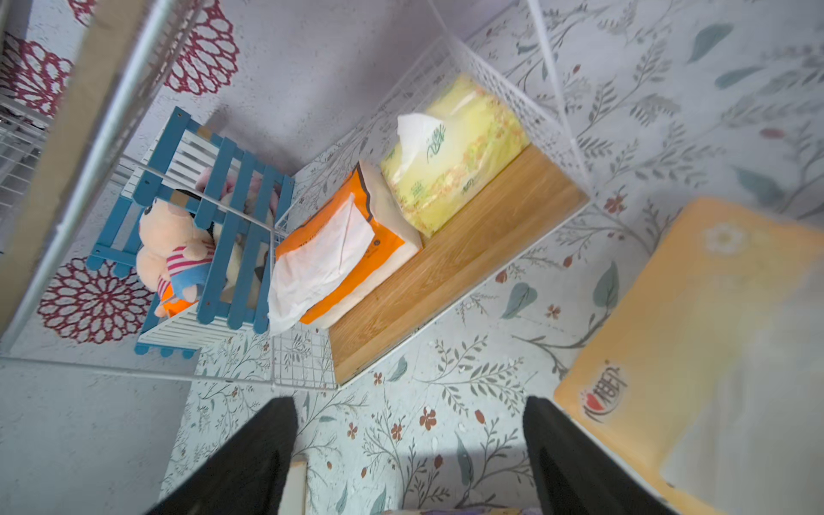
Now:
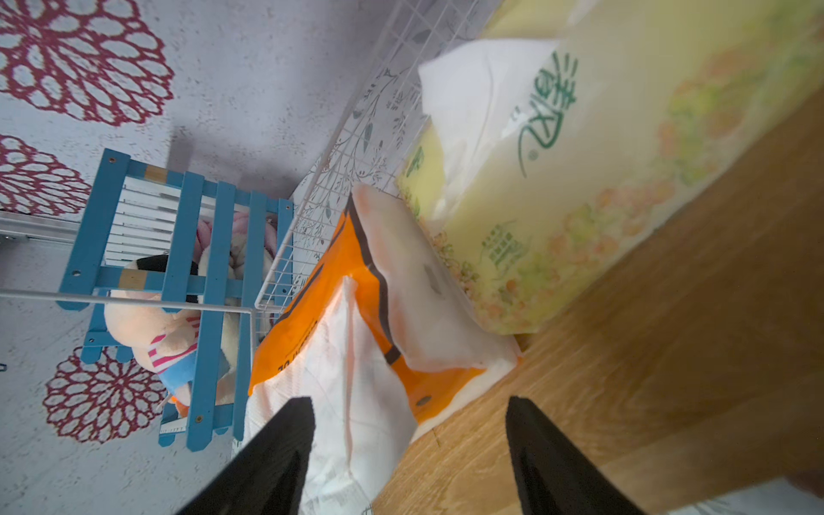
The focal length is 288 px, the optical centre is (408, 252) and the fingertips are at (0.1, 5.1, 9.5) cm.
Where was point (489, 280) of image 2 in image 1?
[410, 202]
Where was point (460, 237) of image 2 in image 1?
[402, 185]
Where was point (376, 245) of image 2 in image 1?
[368, 182]
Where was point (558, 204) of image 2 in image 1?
[436, 174]
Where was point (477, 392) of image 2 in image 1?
[399, 262]
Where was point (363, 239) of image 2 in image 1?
[362, 179]
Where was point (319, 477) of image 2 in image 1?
[321, 280]
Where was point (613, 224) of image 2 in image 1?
[451, 182]
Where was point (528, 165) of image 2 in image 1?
[429, 159]
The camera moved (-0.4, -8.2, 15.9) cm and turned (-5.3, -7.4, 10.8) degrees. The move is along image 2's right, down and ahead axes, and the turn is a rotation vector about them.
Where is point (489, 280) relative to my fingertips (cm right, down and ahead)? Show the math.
In image 1: (410, 202)
Lens distortion: small, but non-square pixels can throw off triangulation
Estimated depth: about 10.8 cm
Right of the camera = (x - centre x) * depth / focal length = (489 - 408) * 10.8 / 288 = 3.0 cm
Down from the camera = (y - centre y) * depth / focal length = (280 - 252) * 10.8 / 288 = 1.1 cm
Offset = (right, down, depth) - fingertips = (3.0, 1.1, 10.8) - (0.1, 5.1, 9.5) = (2.9, -4.0, 1.3) cm
Between the fingers? no
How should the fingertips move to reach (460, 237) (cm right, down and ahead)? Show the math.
In image 1: (402, 185)
Lens distortion: small, but non-square pixels can throw off triangulation
Estimated depth: about 11.7 cm
Right of the camera = (x - centre x) * depth / focal length = (460 - 408) * 11.7 / 288 = 2.1 cm
Down from the camera = (y - centre y) * depth / focal length = (237 - 252) * 11.7 / 288 = -0.6 cm
Offset = (right, down, depth) - fingertips = (2.1, -0.6, 11.7) - (0.1, 5.1, 9.5) = (2.0, -5.7, 2.2) cm
Between the fingers? no
